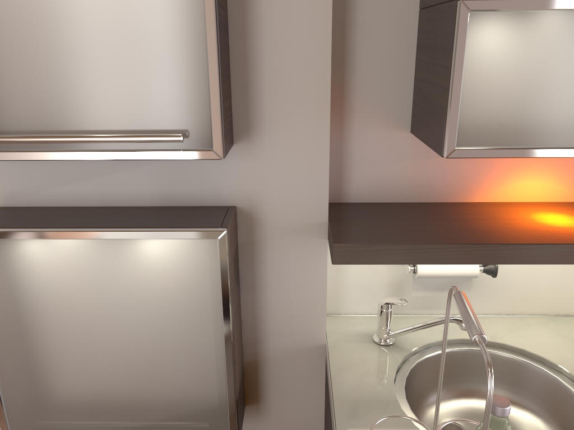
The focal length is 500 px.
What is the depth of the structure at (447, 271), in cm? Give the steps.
Opposite edges: (407, 271), (498, 271)
Physical size ≈ 24.9 cm
Size in pixels = 498 - 407 = 91 px
Depth = focal length × physical size / size in pixels = 500 × 24.9 / 91 = 136.8 cm
